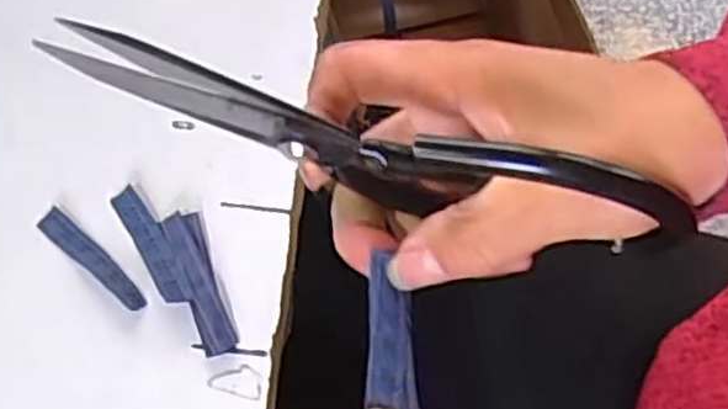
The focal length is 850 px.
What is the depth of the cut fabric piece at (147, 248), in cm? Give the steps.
Endpoints: (123, 190), (184, 302)
Physical size ≈ 4.9 cm
Size in pixels = √((184 − 123)² + (302 − 190)²) = 128 px
Depth = focal length × physical size ÷ size in pixels = 850 × 4.9 ÷ 128 = 32.5 cm
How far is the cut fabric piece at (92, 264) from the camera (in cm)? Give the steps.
Endpoints: (44, 215), (144, 308)
Physical size ≈ 5.2 cm
Size in pixels = √((144 − 44)² + (308 − 215)²) = 137 px
Depth = focal length × physical size ÷ size in pixels = 850 × 5.2 ÷ 137 = 32.3 cm
